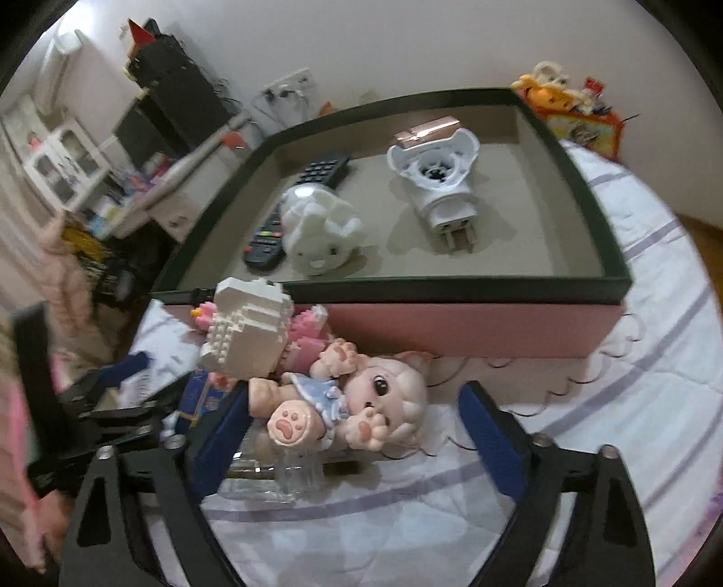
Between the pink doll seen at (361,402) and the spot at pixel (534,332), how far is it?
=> 74 millimeters
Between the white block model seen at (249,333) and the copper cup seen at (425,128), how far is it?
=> 189 millimeters
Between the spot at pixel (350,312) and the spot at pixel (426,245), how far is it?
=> 84 millimeters
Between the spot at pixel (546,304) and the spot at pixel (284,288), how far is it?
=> 103 millimeters
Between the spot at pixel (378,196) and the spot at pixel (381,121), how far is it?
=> 101 millimeters
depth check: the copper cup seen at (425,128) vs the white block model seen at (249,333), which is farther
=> the copper cup
